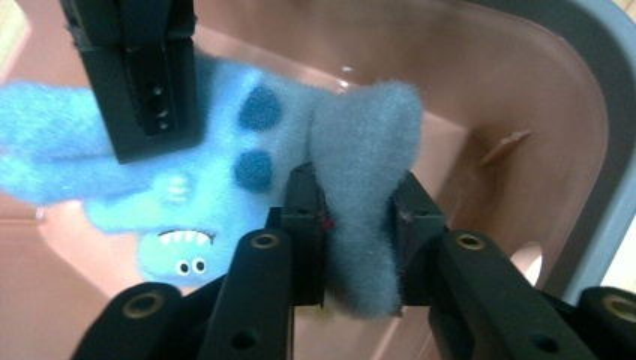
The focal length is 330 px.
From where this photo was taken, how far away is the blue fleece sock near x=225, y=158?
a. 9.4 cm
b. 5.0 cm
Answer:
a
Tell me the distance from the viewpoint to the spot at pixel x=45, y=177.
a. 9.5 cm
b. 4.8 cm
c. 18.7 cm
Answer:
a
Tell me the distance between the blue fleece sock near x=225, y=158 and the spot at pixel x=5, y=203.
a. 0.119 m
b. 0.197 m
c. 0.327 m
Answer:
b
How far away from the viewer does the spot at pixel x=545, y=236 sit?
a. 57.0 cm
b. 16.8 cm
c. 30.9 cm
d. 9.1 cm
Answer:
d
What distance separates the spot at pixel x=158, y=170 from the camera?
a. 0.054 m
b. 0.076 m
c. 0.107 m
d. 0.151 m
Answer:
c
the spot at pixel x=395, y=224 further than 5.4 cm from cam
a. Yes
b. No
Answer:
a
